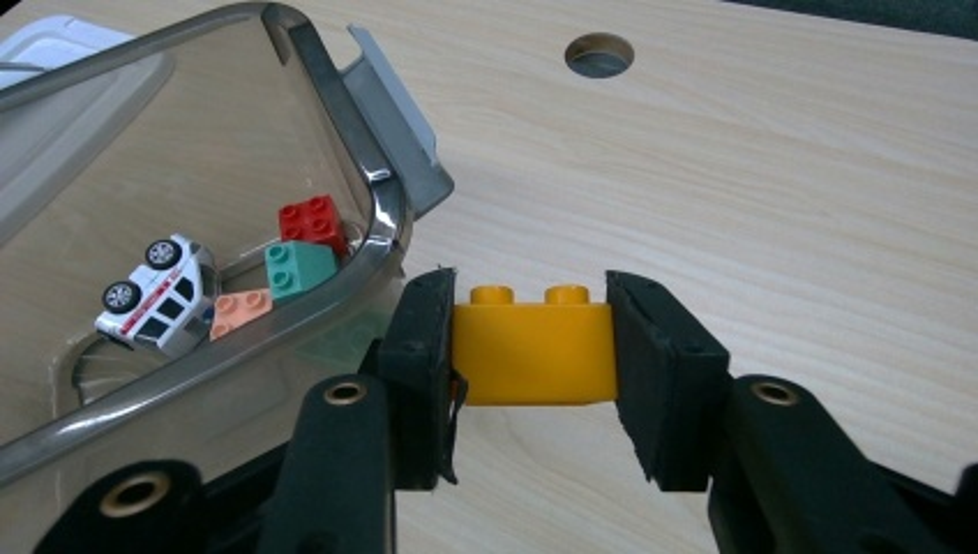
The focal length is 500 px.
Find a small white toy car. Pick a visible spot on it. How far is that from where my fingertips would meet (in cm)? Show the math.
Where the fingertips would meet: pixel (527, 306), depth ≈ 11.2 cm
Small white toy car: pixel (158, 305), depth ≈ 25.0 cm
Forward = object depth - fingertip depth = 25.0 - 11.2 = 13.8 cm
Right of the fingertips ≈ -17.5 cm
Down from the fingertips ≈ 0.8 cm
Distance = sqrt(forward^2 + right^2 + down^2) = sqrt(13.8^2 + (-17.5)^2 + 0.8^2) = 22.3 cm
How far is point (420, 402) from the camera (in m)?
0.07
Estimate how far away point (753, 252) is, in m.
0.28
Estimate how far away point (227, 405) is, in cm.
16.8
